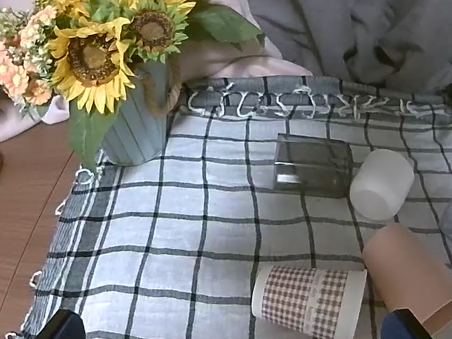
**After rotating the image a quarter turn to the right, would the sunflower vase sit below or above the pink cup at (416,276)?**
above

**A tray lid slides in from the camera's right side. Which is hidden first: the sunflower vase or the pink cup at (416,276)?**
the pink cup

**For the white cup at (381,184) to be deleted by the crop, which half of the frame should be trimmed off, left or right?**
right

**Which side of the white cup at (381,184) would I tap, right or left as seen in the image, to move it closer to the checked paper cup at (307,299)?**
right

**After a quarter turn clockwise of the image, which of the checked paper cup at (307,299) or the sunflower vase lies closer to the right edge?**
the sunflower vase

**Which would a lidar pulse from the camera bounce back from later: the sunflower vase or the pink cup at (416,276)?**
the sunflower vase

